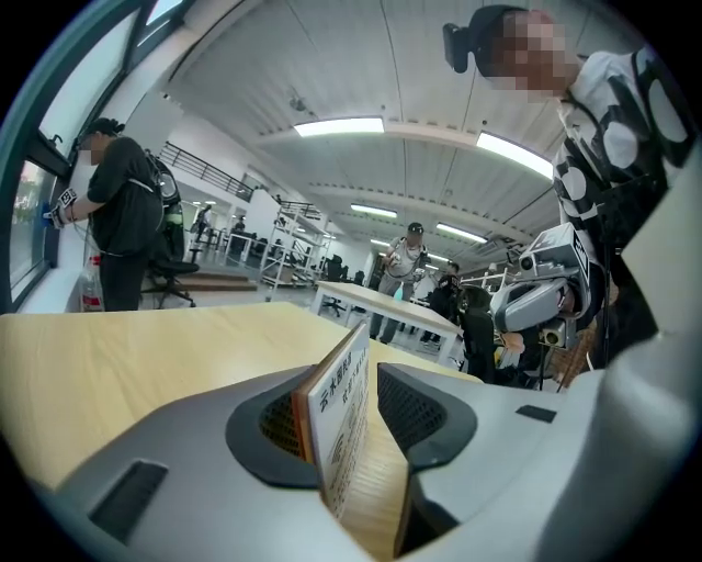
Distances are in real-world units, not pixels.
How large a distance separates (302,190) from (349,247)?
2.398 metres

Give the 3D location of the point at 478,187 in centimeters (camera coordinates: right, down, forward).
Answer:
(212.2, -162.2, 206.7)

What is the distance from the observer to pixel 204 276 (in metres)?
2.106

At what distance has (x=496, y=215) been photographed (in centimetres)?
252.9

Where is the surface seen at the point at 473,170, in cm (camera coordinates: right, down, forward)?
(182.4, -169.7, 180.5)

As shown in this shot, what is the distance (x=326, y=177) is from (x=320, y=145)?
3.494ft

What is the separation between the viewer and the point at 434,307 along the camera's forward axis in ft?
9.647

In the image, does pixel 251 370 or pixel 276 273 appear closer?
pixel 251 370

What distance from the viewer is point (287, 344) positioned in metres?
0.268

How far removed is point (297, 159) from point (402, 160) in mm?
2098

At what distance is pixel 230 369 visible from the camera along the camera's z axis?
0.158 m

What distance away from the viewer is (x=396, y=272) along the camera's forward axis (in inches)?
74.95

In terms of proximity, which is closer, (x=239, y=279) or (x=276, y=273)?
(x=239, y=279)

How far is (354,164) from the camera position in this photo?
266.1 centimetres

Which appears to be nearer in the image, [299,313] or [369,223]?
[299,313]

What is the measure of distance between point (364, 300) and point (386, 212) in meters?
3.291

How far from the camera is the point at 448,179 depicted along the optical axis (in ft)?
7.351
